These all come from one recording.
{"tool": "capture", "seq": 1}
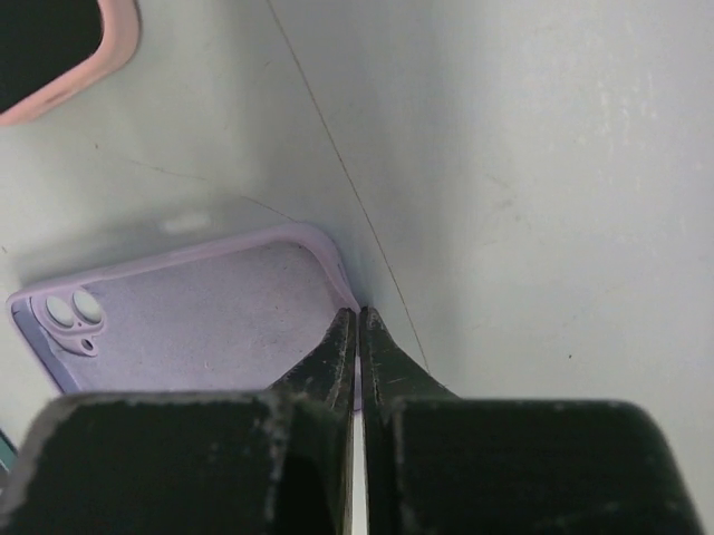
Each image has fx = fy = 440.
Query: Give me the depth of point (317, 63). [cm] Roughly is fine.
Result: About 12 cm
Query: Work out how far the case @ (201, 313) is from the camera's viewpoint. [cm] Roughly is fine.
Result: About 17 cm
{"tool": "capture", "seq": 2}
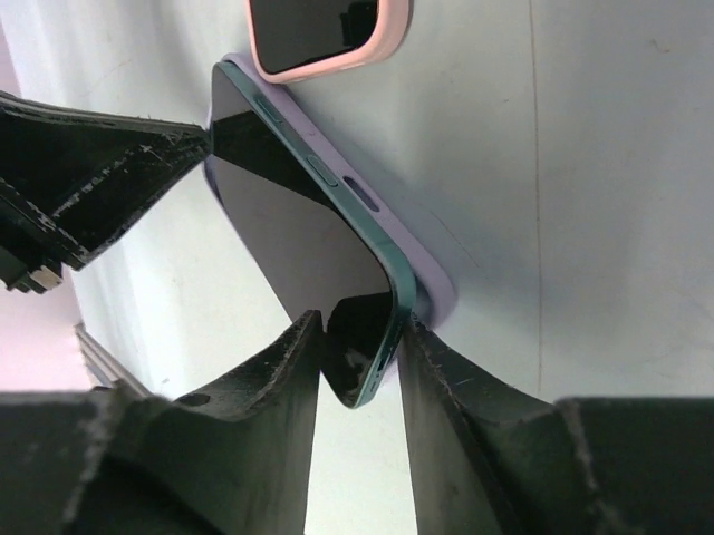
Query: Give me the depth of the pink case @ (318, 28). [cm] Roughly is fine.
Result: About 14 cm
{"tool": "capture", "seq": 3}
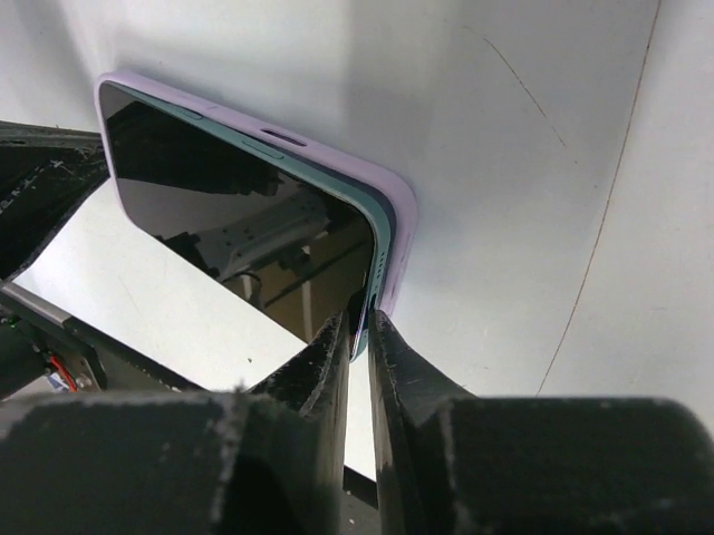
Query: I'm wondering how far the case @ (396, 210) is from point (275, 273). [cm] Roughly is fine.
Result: About 6 cm
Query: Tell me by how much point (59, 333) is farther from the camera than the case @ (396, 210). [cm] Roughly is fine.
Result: About 25 cm
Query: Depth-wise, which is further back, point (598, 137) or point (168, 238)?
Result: Point (168, 238)
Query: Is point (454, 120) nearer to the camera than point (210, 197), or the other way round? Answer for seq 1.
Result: Point (454, 120)
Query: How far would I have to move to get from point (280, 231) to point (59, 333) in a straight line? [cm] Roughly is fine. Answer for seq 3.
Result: About 34 cm
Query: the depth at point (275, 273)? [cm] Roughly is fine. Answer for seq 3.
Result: About 18 cm
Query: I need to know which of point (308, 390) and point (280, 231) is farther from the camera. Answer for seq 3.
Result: Point (280, 231)
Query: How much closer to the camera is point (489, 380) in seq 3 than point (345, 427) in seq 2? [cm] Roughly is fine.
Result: 5 cm
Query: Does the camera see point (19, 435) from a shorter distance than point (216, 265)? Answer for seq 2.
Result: Yes
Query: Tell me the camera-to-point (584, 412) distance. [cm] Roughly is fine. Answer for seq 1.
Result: About 3 cm
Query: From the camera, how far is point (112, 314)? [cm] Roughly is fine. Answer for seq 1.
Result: About 18 cm
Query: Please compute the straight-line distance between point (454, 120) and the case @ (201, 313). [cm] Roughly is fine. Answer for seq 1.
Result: About 12 cm
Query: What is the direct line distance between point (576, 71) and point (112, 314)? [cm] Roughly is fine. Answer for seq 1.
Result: About 19 cm
